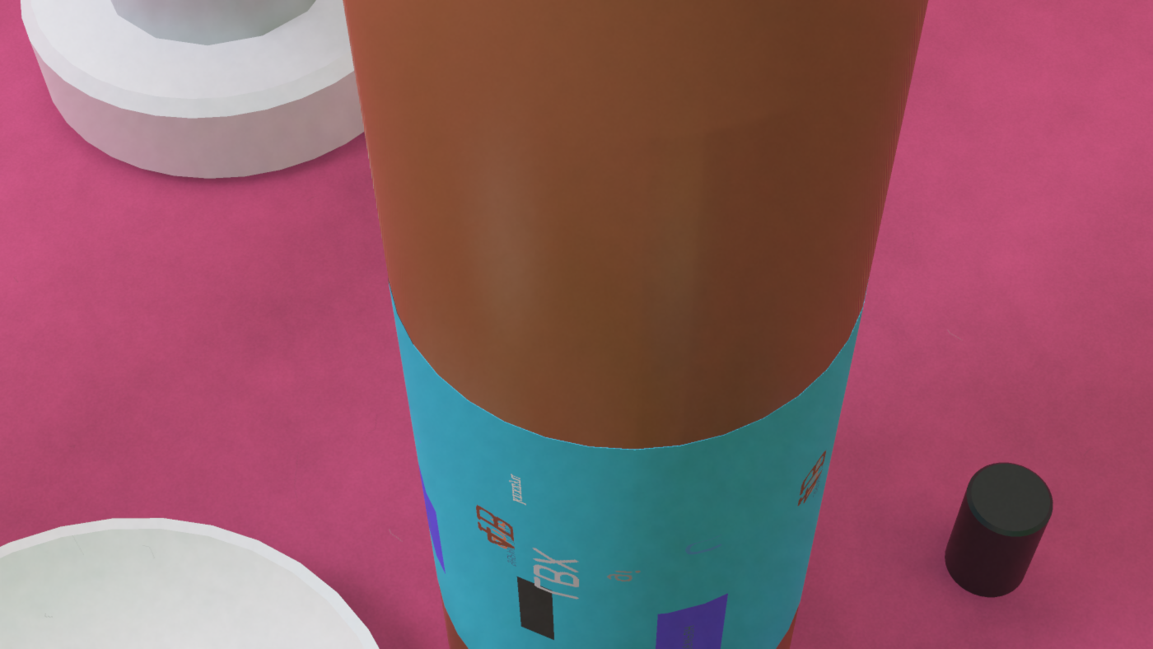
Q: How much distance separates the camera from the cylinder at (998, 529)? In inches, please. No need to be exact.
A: 16 inches
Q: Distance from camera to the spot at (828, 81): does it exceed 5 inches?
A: yes
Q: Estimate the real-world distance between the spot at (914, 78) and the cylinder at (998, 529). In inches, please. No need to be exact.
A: 7 inches
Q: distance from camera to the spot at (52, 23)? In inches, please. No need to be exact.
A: 20 inches
